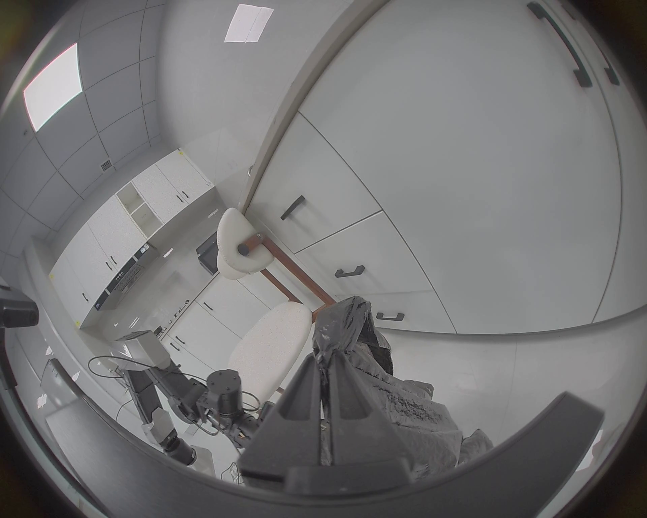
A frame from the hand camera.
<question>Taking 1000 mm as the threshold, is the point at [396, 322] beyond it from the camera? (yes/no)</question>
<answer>No.</answer>
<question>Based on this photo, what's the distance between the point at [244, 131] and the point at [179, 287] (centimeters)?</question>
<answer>173.7</answer>
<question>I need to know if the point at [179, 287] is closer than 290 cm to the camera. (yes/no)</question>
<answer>Yes.</answer>
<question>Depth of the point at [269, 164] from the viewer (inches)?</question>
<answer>13.5</answer>
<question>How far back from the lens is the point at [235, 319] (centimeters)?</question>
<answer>143.9</answer>
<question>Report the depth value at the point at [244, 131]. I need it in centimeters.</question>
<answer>95.3</answer>
